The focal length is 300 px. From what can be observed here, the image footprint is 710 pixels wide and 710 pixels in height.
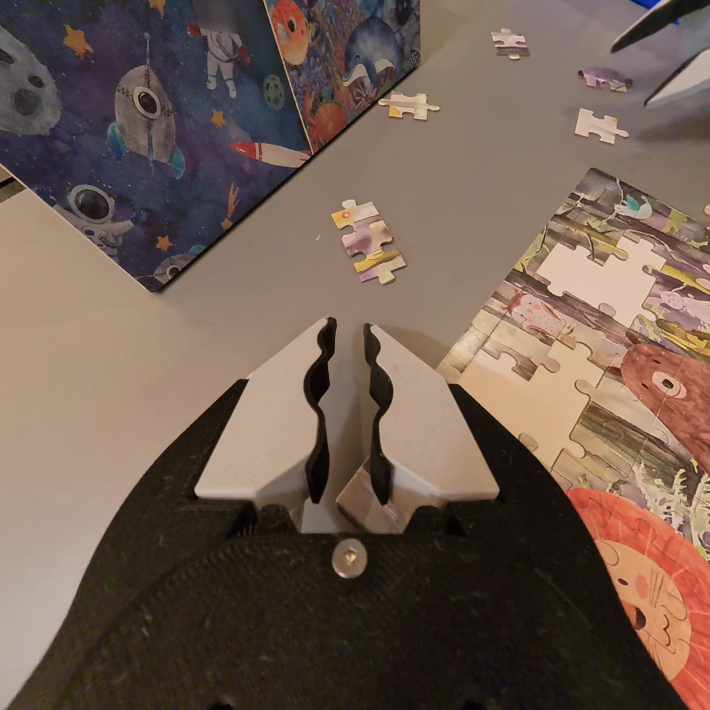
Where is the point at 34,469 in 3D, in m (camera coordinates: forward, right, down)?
(0.145, -0.156, 0.056)

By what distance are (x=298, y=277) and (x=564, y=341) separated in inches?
6.51

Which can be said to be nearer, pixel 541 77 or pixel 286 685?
pixel 286 685

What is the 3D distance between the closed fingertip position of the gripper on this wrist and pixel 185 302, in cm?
10.7

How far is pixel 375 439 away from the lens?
7.8cm

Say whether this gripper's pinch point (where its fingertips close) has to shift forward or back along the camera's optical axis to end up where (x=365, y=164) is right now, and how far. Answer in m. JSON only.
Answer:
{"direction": "forward", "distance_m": 0.072}

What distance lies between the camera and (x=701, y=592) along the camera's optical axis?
13.4 centimetres

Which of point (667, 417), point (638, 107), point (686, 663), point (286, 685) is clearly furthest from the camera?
point (638, 107)

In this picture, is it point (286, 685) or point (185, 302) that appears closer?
point (286, 685)

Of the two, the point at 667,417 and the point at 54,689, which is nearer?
the point at 54,689

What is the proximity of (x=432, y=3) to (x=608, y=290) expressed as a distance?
0.350m

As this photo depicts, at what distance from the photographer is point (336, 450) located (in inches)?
6.00

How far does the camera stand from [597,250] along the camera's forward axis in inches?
7.91

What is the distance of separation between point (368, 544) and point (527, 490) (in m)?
0.038

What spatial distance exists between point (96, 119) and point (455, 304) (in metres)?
0.195

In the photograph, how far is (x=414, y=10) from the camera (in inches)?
9.26

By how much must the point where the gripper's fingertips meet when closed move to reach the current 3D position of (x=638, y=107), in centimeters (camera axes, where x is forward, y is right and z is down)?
(10.2, 24.3, -19.7)

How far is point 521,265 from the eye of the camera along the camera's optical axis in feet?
0.641

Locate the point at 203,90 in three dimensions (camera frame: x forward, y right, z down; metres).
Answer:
(0.154, -0.078, -0.137)

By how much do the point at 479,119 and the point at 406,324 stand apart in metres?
0.200

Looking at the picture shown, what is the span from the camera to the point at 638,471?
15.2 cm

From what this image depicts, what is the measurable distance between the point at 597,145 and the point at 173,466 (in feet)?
1.138

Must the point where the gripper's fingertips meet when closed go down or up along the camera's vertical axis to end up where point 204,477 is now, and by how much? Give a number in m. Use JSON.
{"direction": "down", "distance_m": 0.042}

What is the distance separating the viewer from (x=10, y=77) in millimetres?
107

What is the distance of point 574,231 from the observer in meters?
0.206

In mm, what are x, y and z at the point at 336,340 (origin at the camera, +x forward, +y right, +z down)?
(174, -11, -8)

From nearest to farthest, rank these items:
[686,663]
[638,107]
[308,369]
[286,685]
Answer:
1. [286,685]
2. [308,369]
3. [686,663]
4. [638,107]
